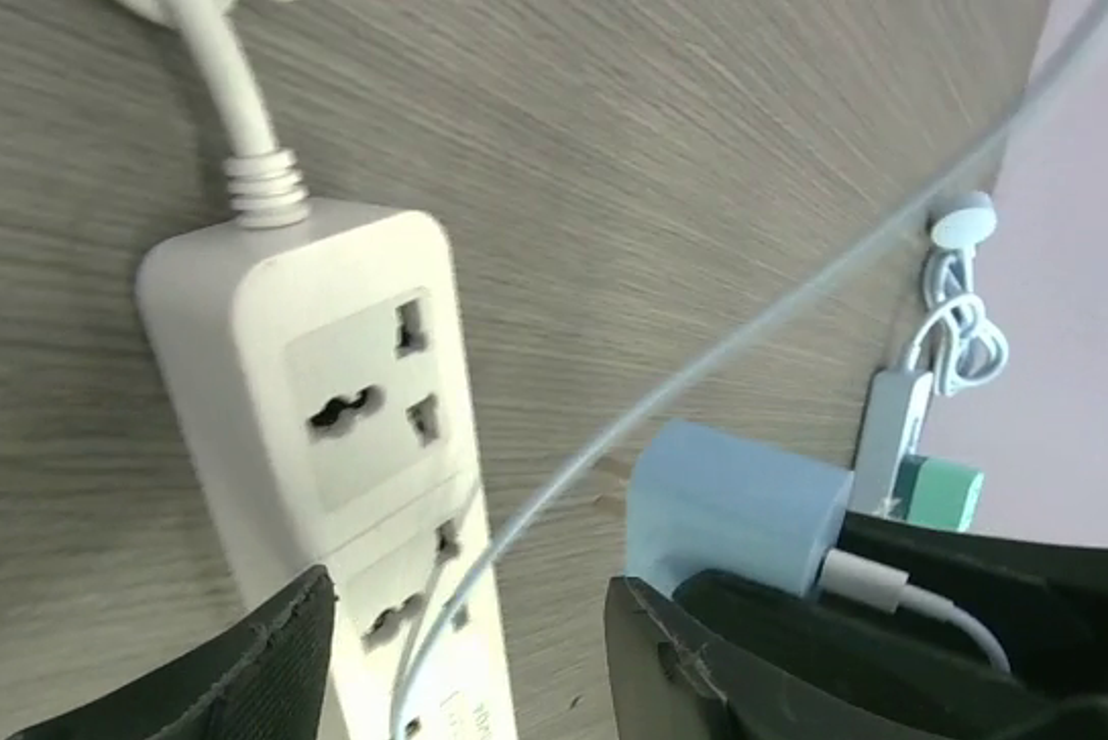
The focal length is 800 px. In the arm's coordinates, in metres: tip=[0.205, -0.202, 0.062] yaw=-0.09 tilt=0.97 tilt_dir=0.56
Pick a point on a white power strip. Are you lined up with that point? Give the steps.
White power strip: pixel (306, 339)
Where the gripper would land if lowered straight down: (389, 556)
Gap right in the image ≈ -0.017 m
Gap up in the image ≈ 0.047 m
Image right, in the arm's axes = (cos(yaw), sin(yaw)) = (cos(-0.09), sin(-0.09)) = (0.996, -0.090)
Image up, in the arm's axes = (-sin(yaw), cos(yaw)) = (0.090, 0.996)
Move = gap right × image right + gap up × image up = -0.017 × (0.996, -0.090) + 0.047 × (0.090, 0.996) = (-0.013, 0.048) m
Target = tip + move = (0.205, -0.202) + (-0.013, 0.048) = (0.192, -0.154) m
Distance to move = √((-0.013)² + 0.048²) = 0.050 m
Lined up (within 0.02 m)? 0.050 ≥ 0.02, so no
